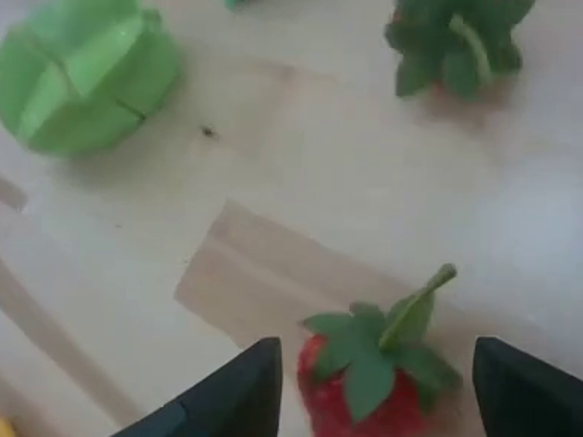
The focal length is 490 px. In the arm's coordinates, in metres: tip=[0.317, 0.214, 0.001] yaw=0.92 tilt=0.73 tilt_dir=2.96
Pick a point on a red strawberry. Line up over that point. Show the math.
Red strawberry: pixel (369, 392)
Going straight down, the gripper lands at: (381, 355)
Offset right in the image ~ 0.002 m
Offset up in the image ~ -0.009 m
Image right, in the arm's axes = (cos(yaw), sin(yaw)) = (cos(0.92), sin(0.92)) = (0.606, 0.796)
Image up, in the arm's axes = (-sin(yaw), cos(yaw)) = (-0.796, 0.606)
Move = offset right * image right + offset up * image up = 0.002 * (0.606, 0.796) + (-0.009) * (-0.796, 0.606) = (0.008, -0.004) m
New position = tip + move = (0.317, 0.214) + (0.008, -0.004) = (0.325, 0.210) m
Length of the move = sqrt(0.008**2 + (-0.004)**2) = 0.009 m
Lined up before moving (within 0.02 m)? 0.009 < 0.02, so yes
